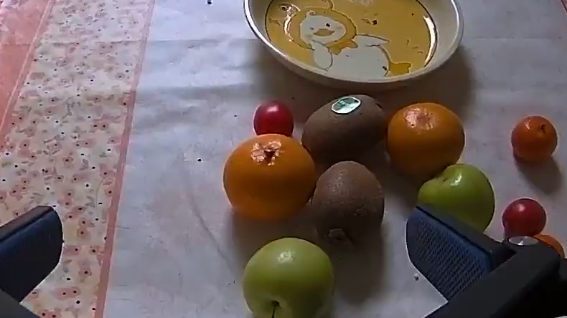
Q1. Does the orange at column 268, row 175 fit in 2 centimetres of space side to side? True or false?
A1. false

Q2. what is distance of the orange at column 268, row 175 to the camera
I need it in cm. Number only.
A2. 33.7

